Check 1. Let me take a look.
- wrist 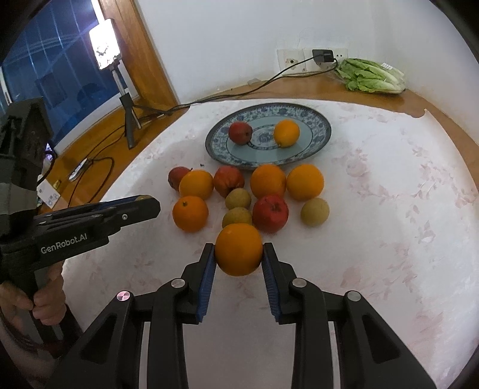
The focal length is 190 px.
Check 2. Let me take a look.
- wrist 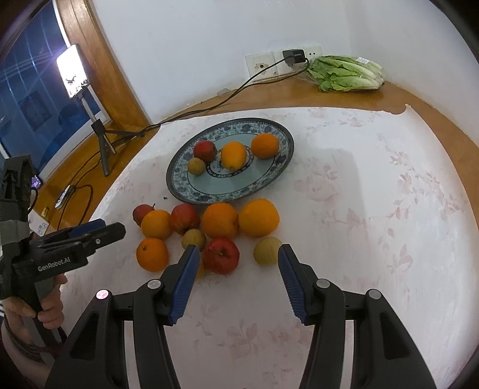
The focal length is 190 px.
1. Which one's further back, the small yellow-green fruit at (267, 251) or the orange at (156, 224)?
the orange
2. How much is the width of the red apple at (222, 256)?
30 millimetres
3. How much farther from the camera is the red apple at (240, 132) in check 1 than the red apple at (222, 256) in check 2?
90 millimetres
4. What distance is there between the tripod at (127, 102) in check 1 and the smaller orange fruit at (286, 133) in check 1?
432 millimetres
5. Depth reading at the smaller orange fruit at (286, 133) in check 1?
205 millimetres
